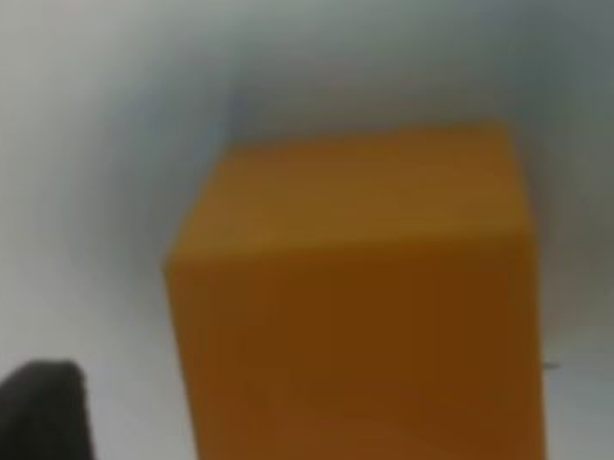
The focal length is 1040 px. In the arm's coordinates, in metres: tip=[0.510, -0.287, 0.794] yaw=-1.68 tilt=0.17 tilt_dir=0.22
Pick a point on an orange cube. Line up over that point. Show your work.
Orange cube: at (366, 324)
Where the gripper would land: (423, 395)
Error right in the image ≈ -0.007 m
Error up in the image ≈ 0.008 m
Image right, in the arm's axes = (cos(yaw), sin(yaw)) = (cos(-1.68), sin(-1.68)) = (-0.109, -0.994)
Image up, in the arm's axes = (-sin(yaw), cos(yaw)) = (0.994, -0.109)
Move = error right * image right + error up * image up = -0.007 * (-0.109, -0.994) + 0.008 * (0.994, -0.109) = (0.009, 0.006) m
Target = tip + move = (0.510, -0.287) + (0.009, 0.006) = (0.519, -0.281) m
Length of the move = sqrt(0.009^2 + 0.006^2) = 0.011 m
Lined up before moving (within 0.02 m)? 0.011 < 0.02, so yes
